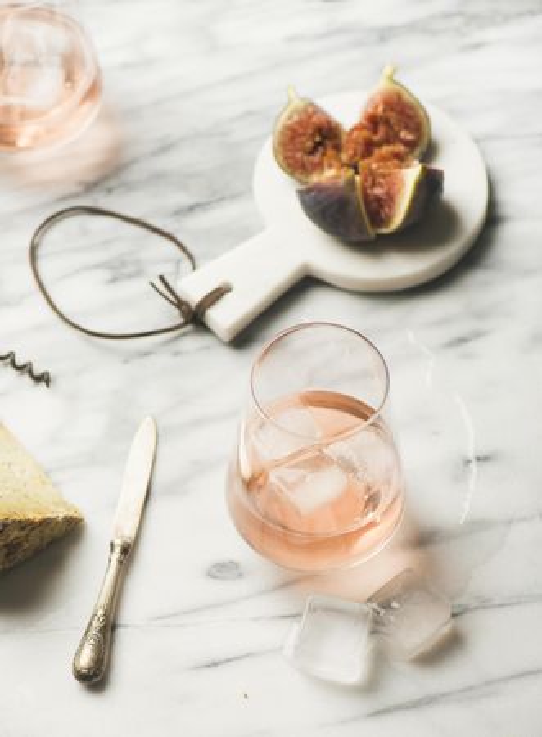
**Question:** Let's figure out how wide the wine glass at pixel (316, 451) is. No need to be exact.
**Answer:** About 3 in.

**Question:** Let's figure out how wide the quartered fig at pixel (361, 162) is. No need to be exact.
**Answer:** About 4 in.

**Question:** I'm curious how long the wine glass at pixel (316, 451) is. No need to be exact.
**Answer:** About 5 in.

